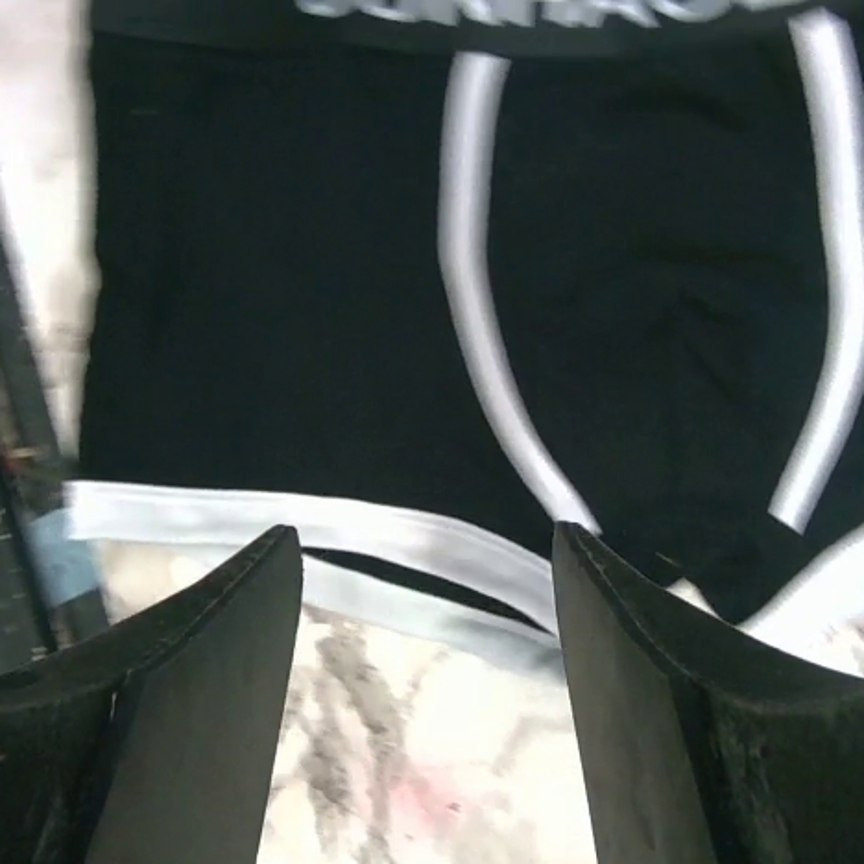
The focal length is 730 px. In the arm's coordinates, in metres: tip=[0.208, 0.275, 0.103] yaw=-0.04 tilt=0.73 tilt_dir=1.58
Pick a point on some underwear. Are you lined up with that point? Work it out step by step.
Underwear: pixel (684, 298)
Where the gripper would land if lowered straight down: (447, 468)
Gap right in the image ~ 0.072 m
Gap up in the image ~ 0.053 m
Image right, in the arm's axes = (cos(yaw), sin(yaw)) = (cos(-0.04), sin(-0.04)) = (0.999, -0.040)
Image up, in the arm's axes = (-sin(yaw), cos(yaw)) = (0.040, 0.999)
Move = gap right * image right + gap up * image up = 0.072 * (0.999, -0.040) + 0.053 * (0.040, 0.999) = (0.074, 0.050) m
New position = tip + move = (0.208, 0.275) + (0.074, 0.050) = (0.282, 0.325) m
Distance to move = sqrt(0.074**2 + 0.050**2) = 0.089 m
Lined up (within 0.02 m)? 0.089 >= 0.02, so no
